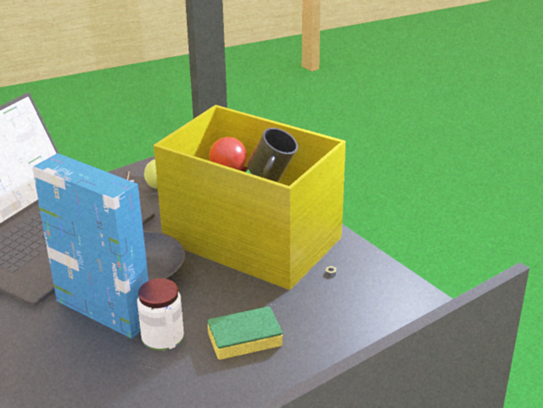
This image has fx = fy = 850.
the jar at pixel (160, 314) depth value (metres): 1.39
pixel (265, 244) depth value (metres): 1.56
pixel (9, 359) depth value (metres): 1.43
pixel (133, 279) depth value (metres): 1.42
the sponge at pixel (244, 332) depth value (metres): 1.43
the mug at pixel (270, 157) depth value (metres): 1.55
